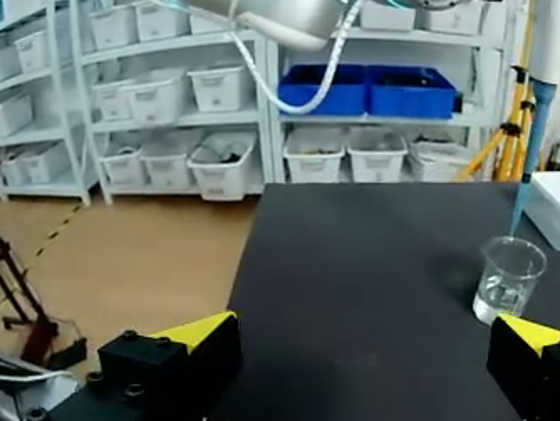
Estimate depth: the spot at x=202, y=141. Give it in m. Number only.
2.02
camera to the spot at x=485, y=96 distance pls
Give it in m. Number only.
1.76
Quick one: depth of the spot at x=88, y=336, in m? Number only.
1.30
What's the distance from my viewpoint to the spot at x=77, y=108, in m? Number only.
2.22
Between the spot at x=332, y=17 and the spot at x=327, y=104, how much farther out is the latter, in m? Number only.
1.23
